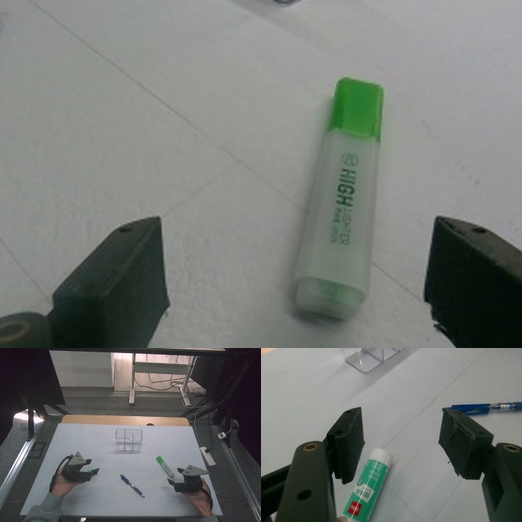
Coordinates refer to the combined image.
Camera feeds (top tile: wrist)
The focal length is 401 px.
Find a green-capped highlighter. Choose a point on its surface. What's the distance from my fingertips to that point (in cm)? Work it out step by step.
Where the fingertips would meet: at (292, 243), depth ≈ 11.2 cm
Green-capped highlighter: at (344, 212), depth ≈ 14.8 cm
Forward = object depth - fingertip depth = 14.8 - 11.2 = 3.6 cm
Right of the fingertips ≈ 2.2 cm
Down from the fingertips ≈ -0.9 cm
Distance = √(forward² + right² + down²) = √(3.6² + 2.2² + (-0.9)²) = 4.3 cm
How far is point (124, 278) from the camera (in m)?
0.073
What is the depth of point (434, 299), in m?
0.096
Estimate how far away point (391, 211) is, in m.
0.169
